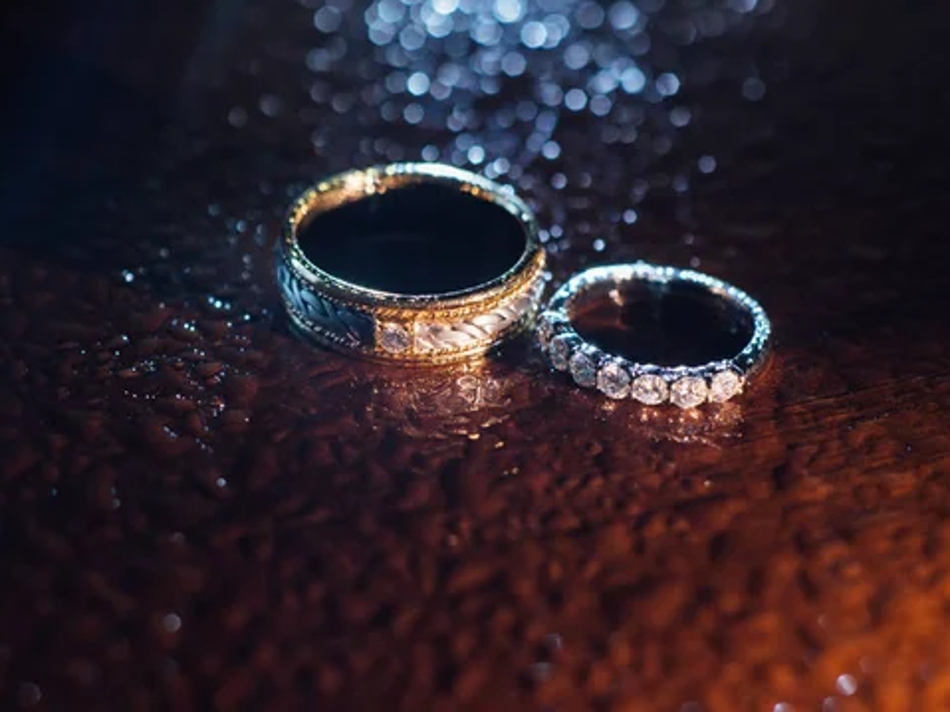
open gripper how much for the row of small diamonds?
Probably around 0.3 centimetres.
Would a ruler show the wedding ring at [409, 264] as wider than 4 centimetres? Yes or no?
no
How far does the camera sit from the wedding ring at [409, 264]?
16.1 centimetres, roughly.
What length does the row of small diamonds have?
Estimated 1.7 centimetres.
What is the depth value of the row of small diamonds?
It's about 14.8 centimetres away.
